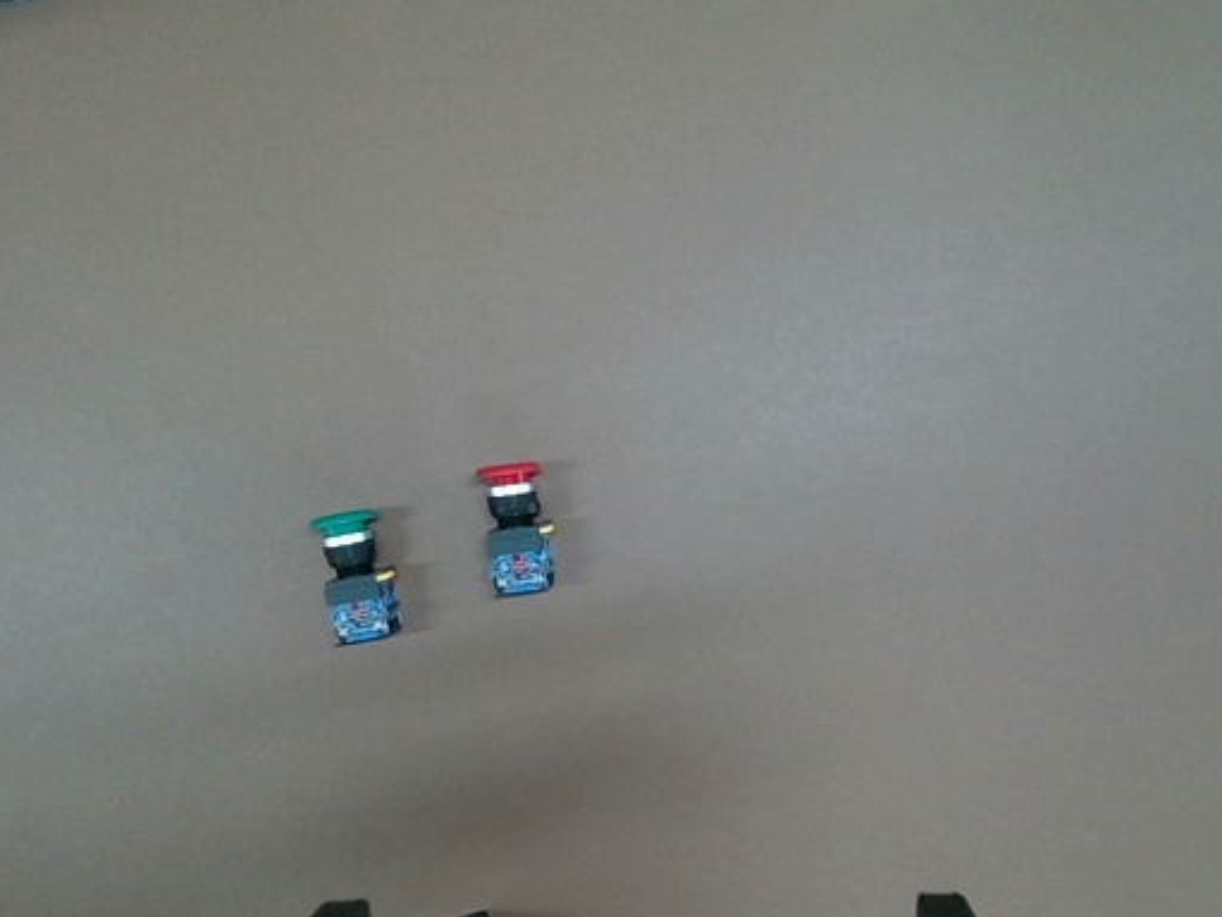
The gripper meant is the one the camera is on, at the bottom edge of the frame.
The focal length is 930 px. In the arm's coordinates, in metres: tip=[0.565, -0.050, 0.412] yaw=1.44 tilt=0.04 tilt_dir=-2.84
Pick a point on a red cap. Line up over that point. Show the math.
Red cap: at (514, 471)
Going straight down, the gripper lands at: (694, 617)
Offset right in the image ≈ -0.104 m
Offset up in the image ≈ 0.091 m
Image right, in the arm's axes = (cos(yaw), sin(yaw)) = (cos(1.44), sin(1.44)) = (0.130, 0.991)
Image up, in the arm's axes = (-sin(yaw), cos(yaw)) = (-0.991, 0.130)
Move = offset right × image right + offset up × image up = -0.104 × (0.130, 0.991) + 0.091 × (-0.991, 0.130) = (-0.104, -0.091) m
Goal = tip + move = (0.565, -0.050) + (-0.104, -0.091) = (0.461, -0.141) m
Length of the move = √((-0.104)² + (-0.091)²) = 0.138 m
Lined up before moving (within 0.02 m)? 0.138 ≥ 0.02, so no
